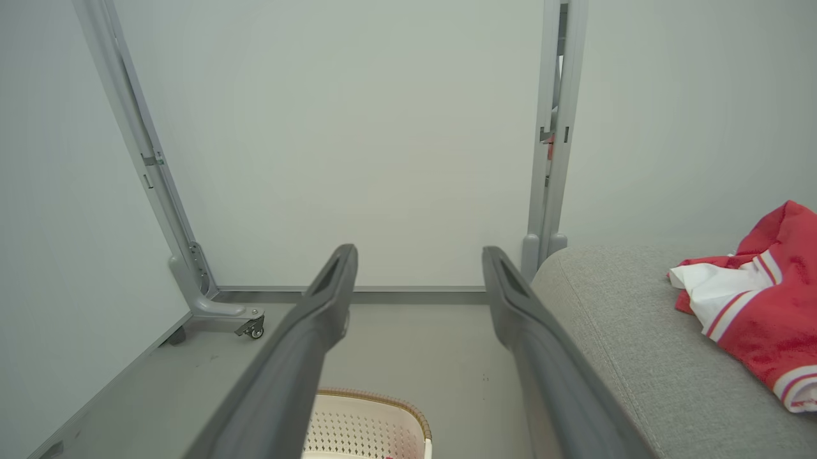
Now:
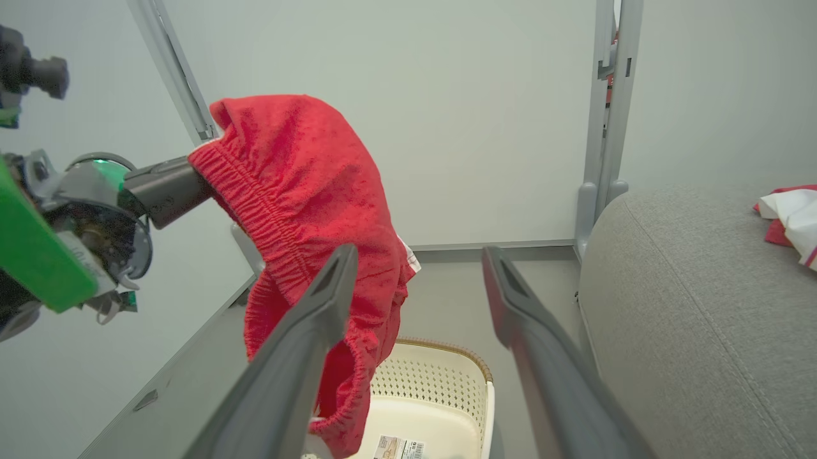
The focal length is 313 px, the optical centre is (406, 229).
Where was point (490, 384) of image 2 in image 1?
[428, 441]
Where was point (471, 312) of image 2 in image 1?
[418, 358]
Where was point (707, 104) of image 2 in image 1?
[633, 171]
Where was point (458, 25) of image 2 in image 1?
[416, 82]
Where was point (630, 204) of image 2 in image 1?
[563, 263]
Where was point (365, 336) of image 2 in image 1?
hidden
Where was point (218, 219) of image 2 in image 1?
[156, 252]
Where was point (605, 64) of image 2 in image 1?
[546, 129]
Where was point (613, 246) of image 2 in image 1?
[547, 302]
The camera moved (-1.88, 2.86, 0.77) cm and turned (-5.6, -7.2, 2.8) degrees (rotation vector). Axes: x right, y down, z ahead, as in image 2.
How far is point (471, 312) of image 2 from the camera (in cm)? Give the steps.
In image 1: (418, 358)
Lens distortion: small
With the camera's turn undone = (418, 358) rotated by (5.6, 7.2, -2.8) degrees = (462, 323)
Shift in y = 323 - 312 = 11 px
Pixels from centre = 323 - 229 = 94 px
Depth = (focal length * move down - pixels from centre * move ahead) / shift = (313 * 2.86 - 94 * 0.77) / 11 = (895.18 - 72.38) / 11 = 822.8 / 11 = 74.8 cm
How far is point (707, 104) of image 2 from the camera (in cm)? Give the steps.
In image 1: (633, 171)
Lens distortion: too large to triangulate
Depth by eye ≈ 60.0 cm
